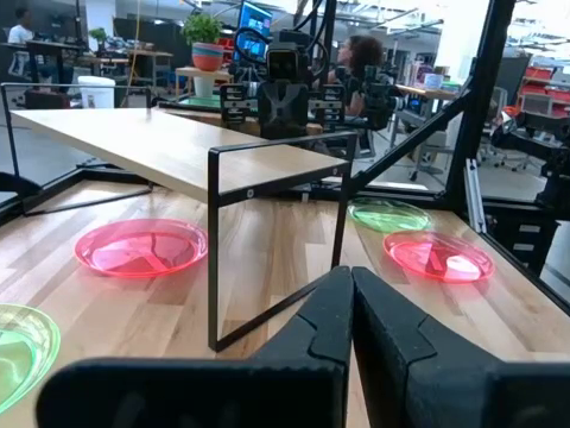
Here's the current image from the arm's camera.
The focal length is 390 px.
Depth of the point at (486, 333) from the viewer? No need to be exact.
Answer:
I'd estimate 40 centimeters.
So how far away from us is the point at (88, 277) in this picture? No need to be exact.
Answer:
45 centimeters from the camera.
Farther one, the point at (176, 253) or the point at (97, 293)?
Answer:
The point at (176, 253) lies farther out.
Taking 100 centimeters as the threshold, is the point at (124, 218) beyond it from the camera?
Answer:
No
